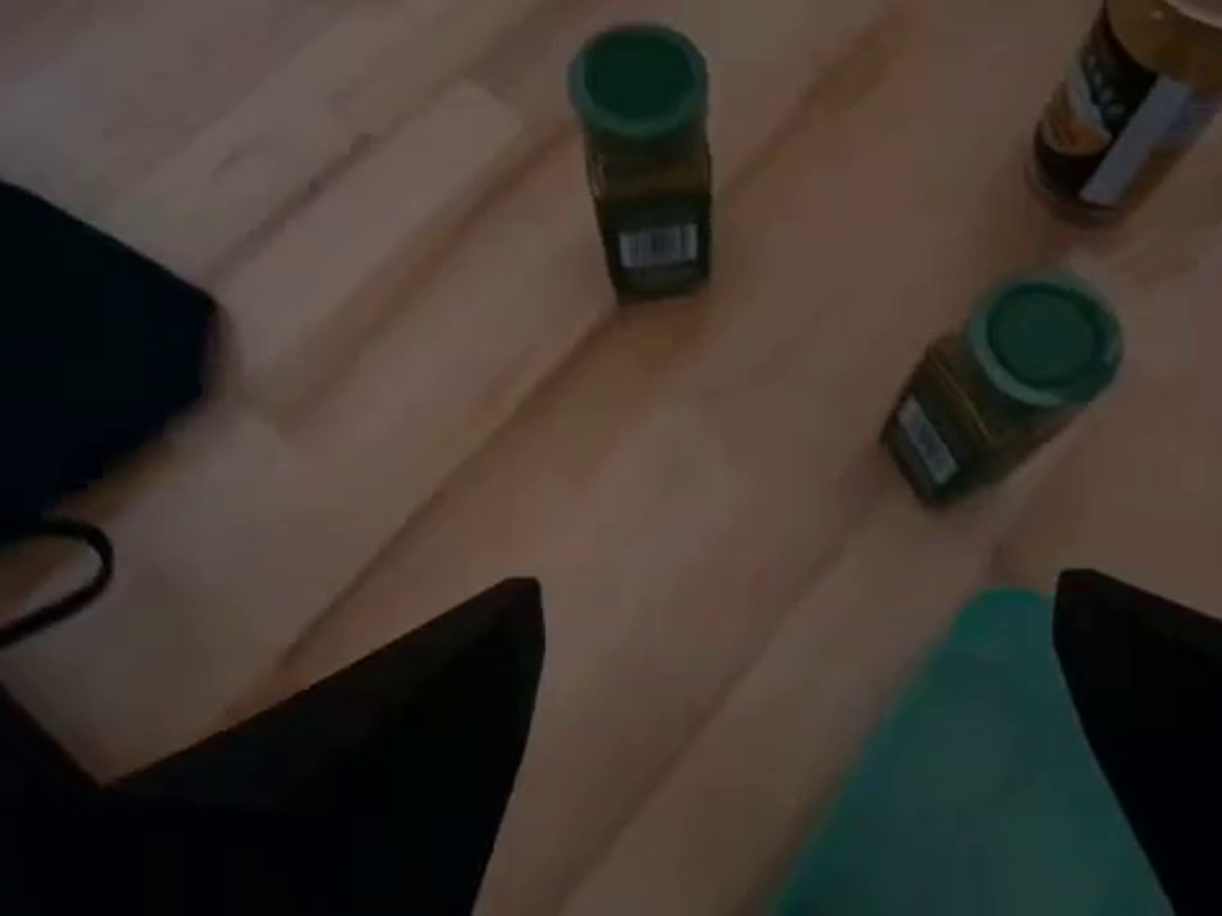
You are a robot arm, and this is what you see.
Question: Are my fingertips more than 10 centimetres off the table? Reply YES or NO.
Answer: YES

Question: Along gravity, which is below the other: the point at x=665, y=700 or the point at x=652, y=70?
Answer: The point at x=665, y=700

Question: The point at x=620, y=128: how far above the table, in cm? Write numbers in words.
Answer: Eleven centimetres

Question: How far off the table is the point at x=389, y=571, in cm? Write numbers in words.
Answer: Zero centimetres

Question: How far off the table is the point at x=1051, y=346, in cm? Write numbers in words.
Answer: Eleven centimetres

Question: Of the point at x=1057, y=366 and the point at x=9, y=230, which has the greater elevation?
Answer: The point at x=1057, y=366

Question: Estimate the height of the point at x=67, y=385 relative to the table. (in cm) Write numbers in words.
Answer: Two centimetres

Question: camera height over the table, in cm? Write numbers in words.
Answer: Thirty-two centimetres

